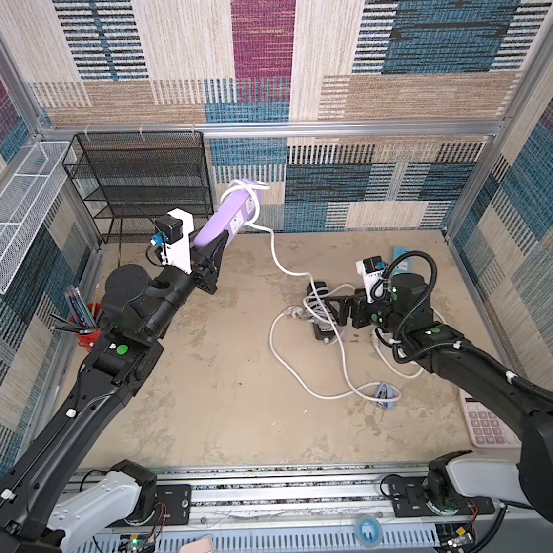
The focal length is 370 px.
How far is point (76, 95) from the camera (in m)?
0.893
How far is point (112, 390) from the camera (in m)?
0.473
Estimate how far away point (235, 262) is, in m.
1.168
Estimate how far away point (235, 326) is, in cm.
102.3
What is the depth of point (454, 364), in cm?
57.4
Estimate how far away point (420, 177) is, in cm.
111.4
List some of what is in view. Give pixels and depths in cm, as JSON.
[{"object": "pens in red cup", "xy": [82, 315], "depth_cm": 91.4}, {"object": "black wire shelf rack", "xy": [119, 175], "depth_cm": 108.4}, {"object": "blue binder clip", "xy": [384, 395], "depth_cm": 87.0}]
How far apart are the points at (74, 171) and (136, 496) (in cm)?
74.1
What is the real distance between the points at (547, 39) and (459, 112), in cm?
20.8
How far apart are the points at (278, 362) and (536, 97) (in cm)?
88.2
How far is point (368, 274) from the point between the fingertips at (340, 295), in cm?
11.5
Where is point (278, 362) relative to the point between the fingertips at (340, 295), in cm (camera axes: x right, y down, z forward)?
-14.2, 17.2, 6.5
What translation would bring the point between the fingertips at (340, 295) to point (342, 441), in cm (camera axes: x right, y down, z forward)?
-0.2, 32.6, -3.6
